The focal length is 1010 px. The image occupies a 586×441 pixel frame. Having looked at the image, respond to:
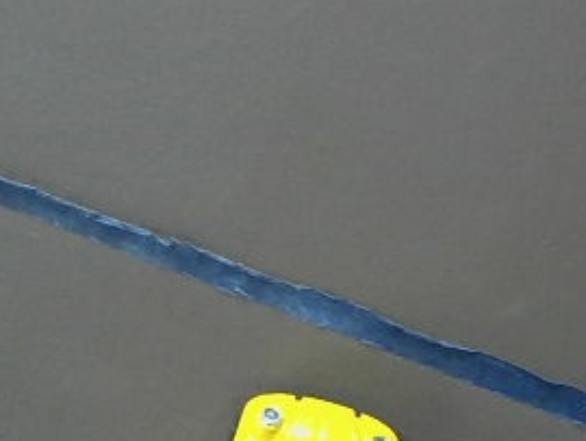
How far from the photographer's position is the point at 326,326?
11.70 inches

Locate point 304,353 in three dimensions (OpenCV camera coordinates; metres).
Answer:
(0.004, 0.038, 0.298)

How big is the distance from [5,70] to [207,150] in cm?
5.8

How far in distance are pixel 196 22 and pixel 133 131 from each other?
3.5cm

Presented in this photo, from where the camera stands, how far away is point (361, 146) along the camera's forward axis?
0.956 ft

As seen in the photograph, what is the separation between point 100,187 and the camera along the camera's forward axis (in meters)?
0.290

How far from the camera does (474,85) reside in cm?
29.0

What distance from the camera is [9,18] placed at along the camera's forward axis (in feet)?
0.932

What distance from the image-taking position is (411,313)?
29.8 cm

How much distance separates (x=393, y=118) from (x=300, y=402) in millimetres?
84

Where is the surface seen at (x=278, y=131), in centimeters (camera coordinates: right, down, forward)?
(-0.4, -2.5, 29.0)

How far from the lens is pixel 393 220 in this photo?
29.4 centimetres

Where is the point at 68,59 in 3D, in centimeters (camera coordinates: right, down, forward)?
(-6.1, -4.4, 28.6)

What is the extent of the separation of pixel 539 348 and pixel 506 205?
0.145 ft

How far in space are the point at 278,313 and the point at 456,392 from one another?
58 mm

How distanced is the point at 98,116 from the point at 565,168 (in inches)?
5.30

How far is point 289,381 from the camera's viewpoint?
0.980ft

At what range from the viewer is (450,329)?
0.299 m
